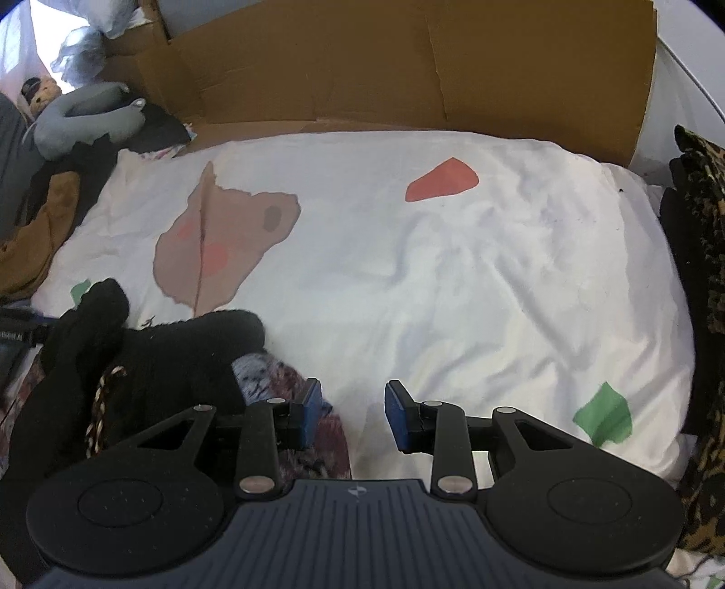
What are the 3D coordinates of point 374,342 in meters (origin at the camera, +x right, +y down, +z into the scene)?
(0.010, 0.023, 0.212)

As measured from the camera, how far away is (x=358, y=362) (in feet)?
0.68

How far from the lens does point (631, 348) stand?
0.16 m

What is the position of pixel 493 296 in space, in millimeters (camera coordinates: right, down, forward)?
(90, -7, 212)

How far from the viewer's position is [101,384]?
0.19m

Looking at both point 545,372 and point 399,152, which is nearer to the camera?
point 545,372

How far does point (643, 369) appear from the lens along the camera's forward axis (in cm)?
14.7

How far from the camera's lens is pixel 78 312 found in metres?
0.20

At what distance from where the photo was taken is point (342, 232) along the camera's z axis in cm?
27.4

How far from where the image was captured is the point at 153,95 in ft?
1.74

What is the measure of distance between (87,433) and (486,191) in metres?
0.38

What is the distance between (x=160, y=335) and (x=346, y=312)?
143mm

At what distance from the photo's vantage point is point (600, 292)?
0.611 ft

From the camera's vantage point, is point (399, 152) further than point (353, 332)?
Yes

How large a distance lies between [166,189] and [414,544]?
1.615ft

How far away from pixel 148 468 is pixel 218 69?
62.2 centimetres

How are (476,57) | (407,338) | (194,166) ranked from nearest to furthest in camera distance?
(407,338) → (476,57) → (194,166)

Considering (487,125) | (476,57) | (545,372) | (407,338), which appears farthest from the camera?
(487,125)

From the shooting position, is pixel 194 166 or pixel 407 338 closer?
pixel 407 338

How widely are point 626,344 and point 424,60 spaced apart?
341mm

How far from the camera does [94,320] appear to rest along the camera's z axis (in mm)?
209

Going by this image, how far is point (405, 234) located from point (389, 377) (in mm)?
117

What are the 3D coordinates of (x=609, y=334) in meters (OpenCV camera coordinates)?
(0.159, 0.018, 0.169)
